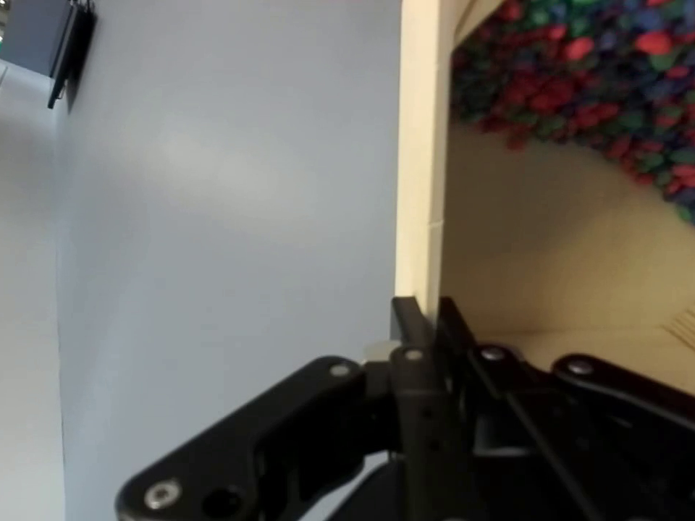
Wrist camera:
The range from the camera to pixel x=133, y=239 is 1.564 metres.
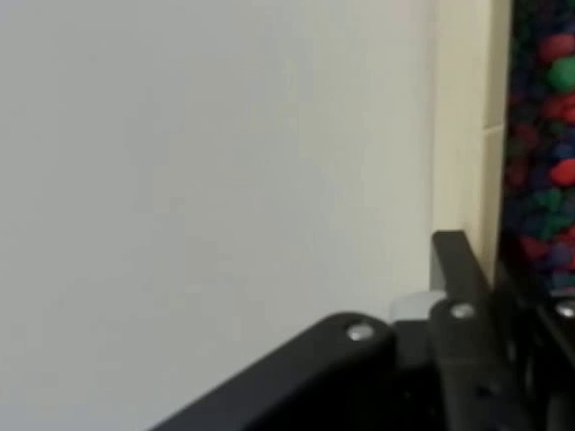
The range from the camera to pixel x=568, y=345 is 0.114 metres.
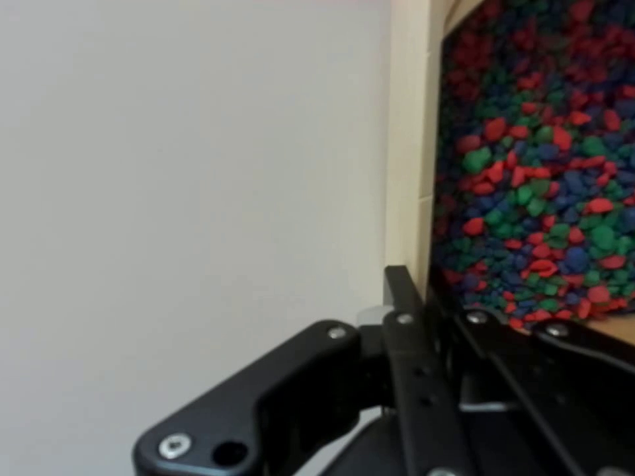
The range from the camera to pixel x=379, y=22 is 0.195 metres.
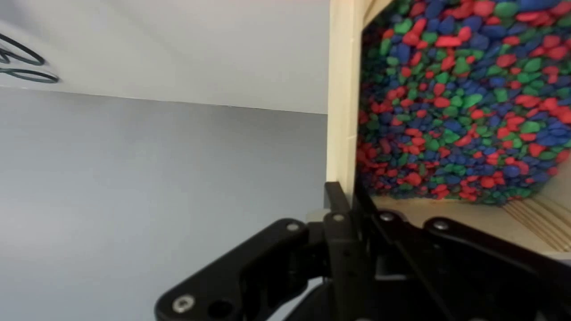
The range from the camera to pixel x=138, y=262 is 0.623 metres.
